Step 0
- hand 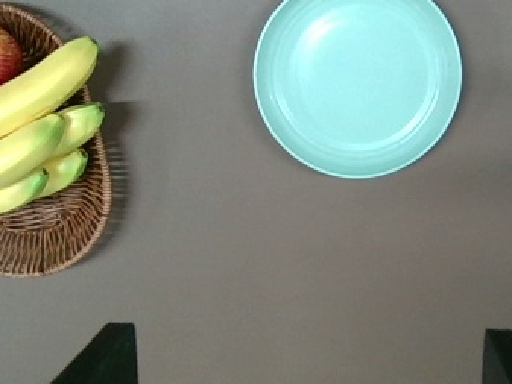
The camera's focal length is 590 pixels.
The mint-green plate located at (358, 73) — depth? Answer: About 56 cm from the camera.
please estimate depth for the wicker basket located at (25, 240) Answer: It's about 66 cm away.
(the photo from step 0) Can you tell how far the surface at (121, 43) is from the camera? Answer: Approximately 60 cm.
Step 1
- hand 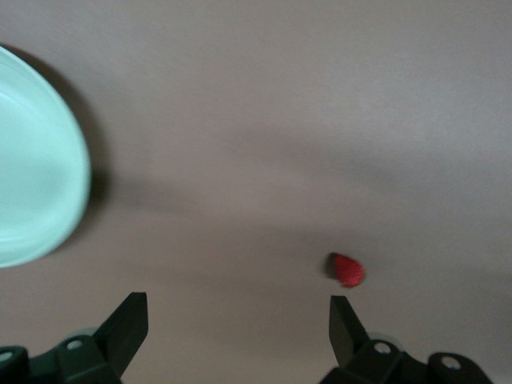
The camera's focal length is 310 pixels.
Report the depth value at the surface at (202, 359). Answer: It's 37 cm away.
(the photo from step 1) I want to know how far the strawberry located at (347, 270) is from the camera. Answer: Looks like 33 cm.
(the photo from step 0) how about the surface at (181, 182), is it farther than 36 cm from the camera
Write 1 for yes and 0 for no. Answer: 1
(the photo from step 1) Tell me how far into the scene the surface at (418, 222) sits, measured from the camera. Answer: About 34 cm.
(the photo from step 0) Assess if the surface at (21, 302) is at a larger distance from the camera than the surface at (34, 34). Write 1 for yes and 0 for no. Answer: 1
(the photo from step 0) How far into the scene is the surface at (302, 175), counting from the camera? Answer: The depth is 61 cm.
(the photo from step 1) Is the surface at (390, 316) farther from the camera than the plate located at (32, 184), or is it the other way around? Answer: The surface at (390, 316) is deeper.
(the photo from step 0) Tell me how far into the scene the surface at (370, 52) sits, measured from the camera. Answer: It's roughly 55 cm from the lens.
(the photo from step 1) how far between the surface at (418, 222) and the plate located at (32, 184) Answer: My estimate is 39 cm.
